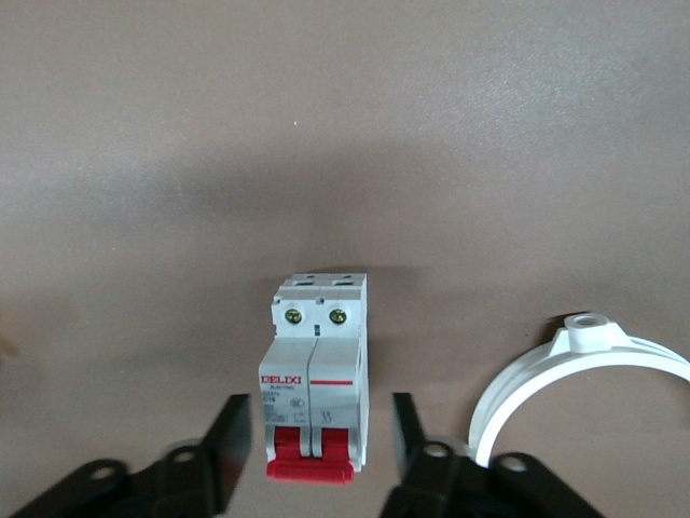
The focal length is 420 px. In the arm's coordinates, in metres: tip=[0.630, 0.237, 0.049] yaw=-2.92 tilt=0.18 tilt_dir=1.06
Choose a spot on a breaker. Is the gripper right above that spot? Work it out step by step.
Breaker: at (314, 378)
Spot straight below the gripper: (320, 412)
Error right in the image: about 0.001 m
Error up in the image: about 0.022 m
Image right, in the arm's axes = (cos(yaw), sin(yaw)) = (cos(-2.92), sin(-2.92)) = (-0.976, -0.220)
Image up, in the arm's axes = (-sin(yaw), cos(yaw)) = (0.220, -0.976)
Move = error right * image right + error up * image up = 0.001 * (-0.976, -0.220) + 0.022 * (0.220, -0.976) = (0.004, -0.022) m
Goal = tip + move = (0.630, 0.237) + (0.004, -0.022) = (0.634, 0.215) m
Distance to move = sqrt(0.004^2 + (-0.022)^2) = 0.022 m
Lined up (within 0.02 m)? 0.022 >= 0.02, so no
